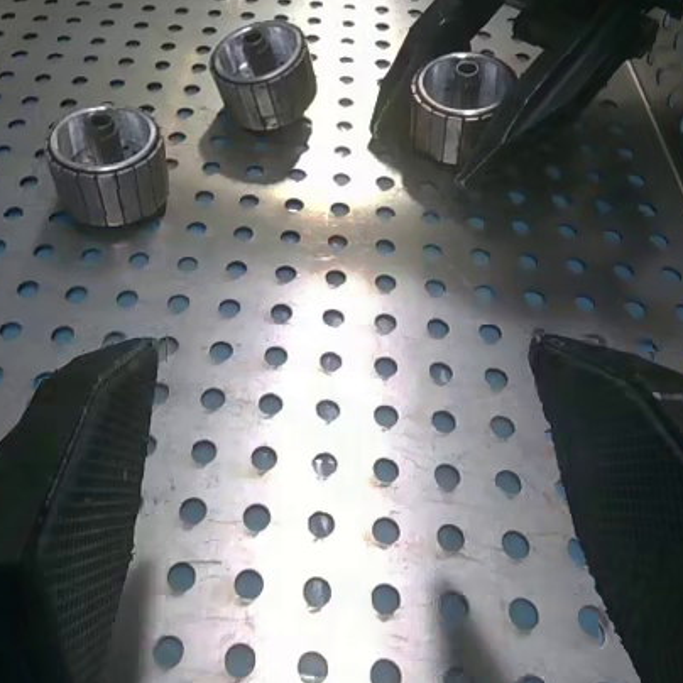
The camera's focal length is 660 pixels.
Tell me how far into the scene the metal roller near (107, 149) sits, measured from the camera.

approximately 19.8 cm

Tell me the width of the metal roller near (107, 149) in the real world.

approximately 3.3 cm

